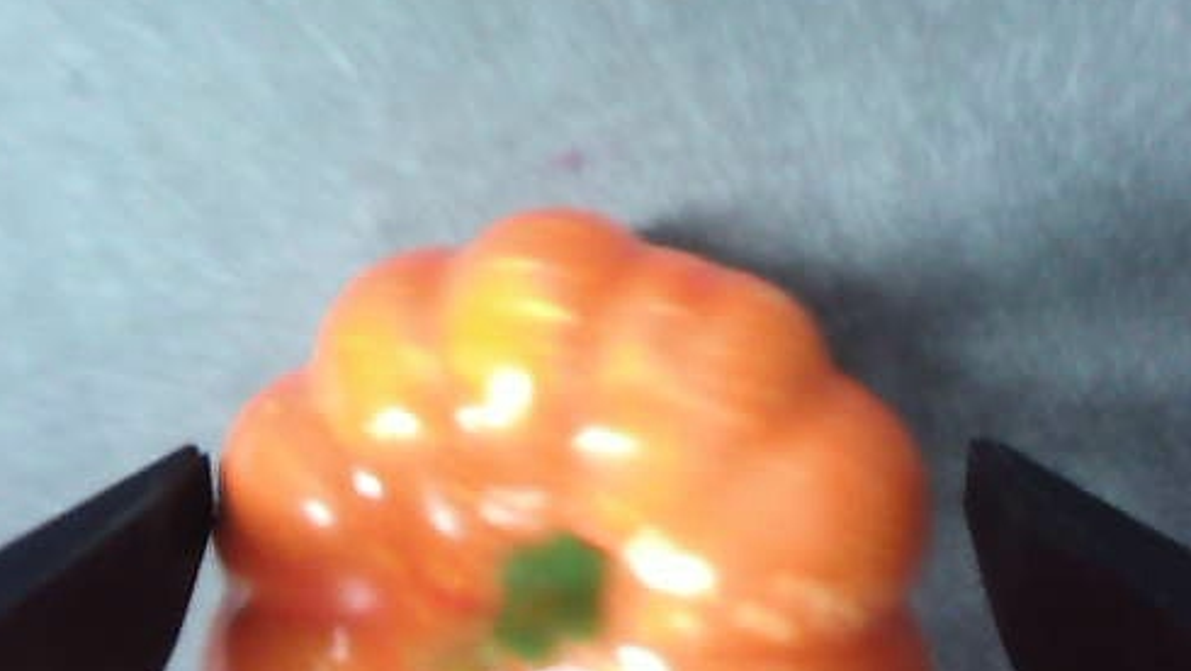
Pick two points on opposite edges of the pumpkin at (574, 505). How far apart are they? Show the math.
True span ≈ 7.3 cm
Opposite edges: (224, 505), (924, 505)
Span in the image = 924 − 224 = 700 px
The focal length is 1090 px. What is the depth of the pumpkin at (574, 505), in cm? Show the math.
Distance from the camera = focal length × true span ÷ span in the image = 1090 × 7.3 ÷ 700 = 11.4 cm
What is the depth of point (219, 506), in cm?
12.3
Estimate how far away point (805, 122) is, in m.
0.166
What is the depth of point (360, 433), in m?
0.112
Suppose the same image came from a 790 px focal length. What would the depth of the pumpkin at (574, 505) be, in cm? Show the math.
Distance from the camera = focal length × true span ÷ span in the image = 790 × 7.3 ÷ 700 = 8.2 cm
